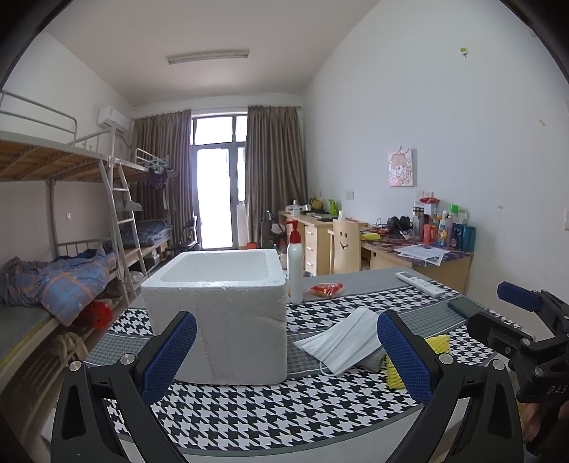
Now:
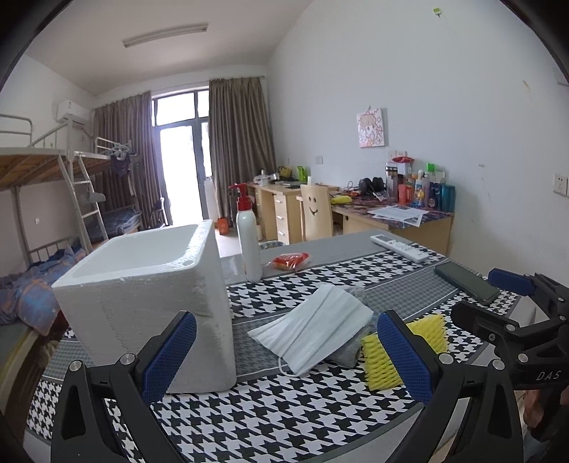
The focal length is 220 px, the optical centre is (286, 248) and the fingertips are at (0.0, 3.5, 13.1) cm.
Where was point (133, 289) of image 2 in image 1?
[231, 296]
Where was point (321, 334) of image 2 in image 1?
[355, 344]
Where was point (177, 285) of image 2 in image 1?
[267, 297]
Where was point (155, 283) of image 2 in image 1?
[251, 293]
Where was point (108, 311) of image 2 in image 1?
[201, 312]
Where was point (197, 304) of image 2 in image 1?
[278, 311]
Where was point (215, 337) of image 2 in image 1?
[283, 337]
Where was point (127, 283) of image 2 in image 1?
[227, 291]
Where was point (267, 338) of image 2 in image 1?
[310, 347]
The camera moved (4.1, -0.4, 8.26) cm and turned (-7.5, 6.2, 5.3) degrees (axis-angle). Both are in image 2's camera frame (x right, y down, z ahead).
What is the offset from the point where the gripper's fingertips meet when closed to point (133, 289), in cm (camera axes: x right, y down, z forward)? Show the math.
Match in image 1: (231, 296)
Lens distortion: too large to triangulate
Depth ≈ 14.0 cm
Right of the camera ≈ -11.9 cm
Down from the camera ≈ 3.2 cm
From the fingertips = (right, down, depth) - fingertips = (-11.9, 3.2, 14.0) - (0.0, 3.5, 13.1) = (-11.9, -0.3, 0.9) cm
Is that point where the fingertips would close? no
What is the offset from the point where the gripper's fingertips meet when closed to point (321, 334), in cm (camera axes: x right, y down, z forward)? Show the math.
Match in image 1: (355, 344)
Lens distortion: too large to triangulate
Depth ≈ 23.1 cm
Right of the camera ≈ 4.0 cm
Down from the camera ≈ 9.6 cm
From the fingertips = (right, down, depth) - fingertips = (4.0, 9.6, 23.1) - (0.0, 3.5, 13.1) = (4.0, 6.1, 10.0) cm
Is that point where the fingertips would close? no
